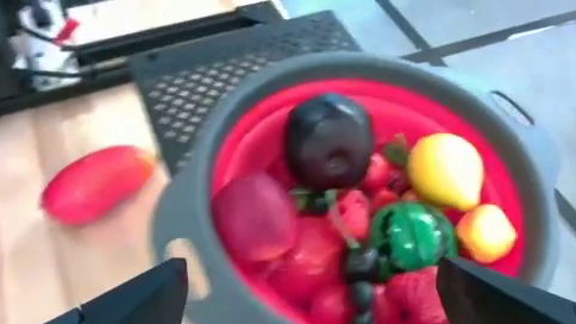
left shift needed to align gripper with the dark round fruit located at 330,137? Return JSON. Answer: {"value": false}
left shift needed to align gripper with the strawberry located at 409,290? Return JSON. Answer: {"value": false}
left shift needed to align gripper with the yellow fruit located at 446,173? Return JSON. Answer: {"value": false}
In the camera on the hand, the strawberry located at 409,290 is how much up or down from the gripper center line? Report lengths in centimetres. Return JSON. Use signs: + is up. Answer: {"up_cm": -5.0}
